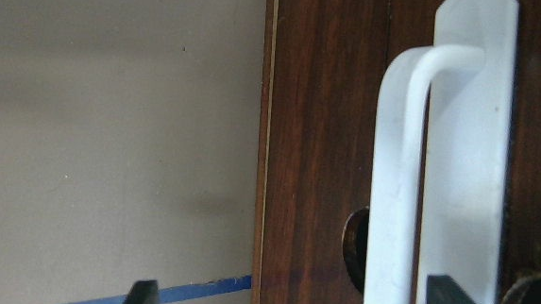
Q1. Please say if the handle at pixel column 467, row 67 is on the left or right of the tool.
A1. right

